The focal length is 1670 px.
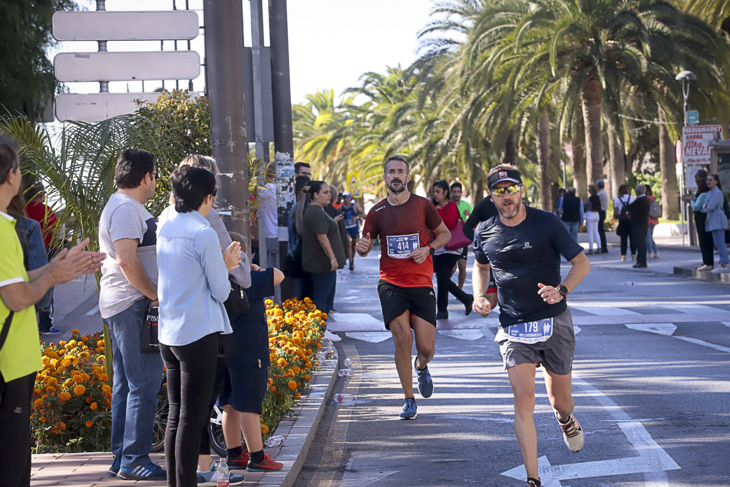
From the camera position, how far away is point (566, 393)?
9.81 m

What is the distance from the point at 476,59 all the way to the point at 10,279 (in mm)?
47787

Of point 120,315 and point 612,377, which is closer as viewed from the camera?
point 120,315

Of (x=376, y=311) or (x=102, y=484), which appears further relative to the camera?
(x=376, y=311)

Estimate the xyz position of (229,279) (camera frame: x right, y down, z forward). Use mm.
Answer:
(-713, 190, 8776)

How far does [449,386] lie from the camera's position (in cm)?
1572

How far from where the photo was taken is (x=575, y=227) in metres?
46.2

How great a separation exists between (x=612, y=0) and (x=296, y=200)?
27059 mm

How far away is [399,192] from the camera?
44.9 ft

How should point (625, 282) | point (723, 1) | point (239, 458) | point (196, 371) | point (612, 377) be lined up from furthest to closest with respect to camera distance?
point (723, 1), point (625, 282), point (612, 377), point (239, 458), point (196, 371)

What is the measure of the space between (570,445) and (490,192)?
1587 mm

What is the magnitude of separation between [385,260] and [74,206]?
108 inches

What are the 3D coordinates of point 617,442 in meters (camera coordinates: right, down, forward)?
(1.71, 1.35, 11.34)

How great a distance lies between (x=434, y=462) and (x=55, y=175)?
3713mm

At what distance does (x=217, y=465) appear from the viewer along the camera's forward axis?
9.30 metres

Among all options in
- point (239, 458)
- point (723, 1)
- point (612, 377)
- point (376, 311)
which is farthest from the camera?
point (723, 1)

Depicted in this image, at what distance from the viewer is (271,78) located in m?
21.0

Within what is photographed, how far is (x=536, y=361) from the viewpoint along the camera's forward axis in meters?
9.75

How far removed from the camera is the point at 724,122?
5237cm

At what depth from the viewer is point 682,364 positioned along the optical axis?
54.4 ft

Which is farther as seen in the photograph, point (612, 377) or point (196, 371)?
point (612, 377)

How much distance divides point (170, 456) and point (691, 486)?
298 centimetres

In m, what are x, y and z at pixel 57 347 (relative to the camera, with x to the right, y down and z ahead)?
(-2.38, 0.81, 12.96)
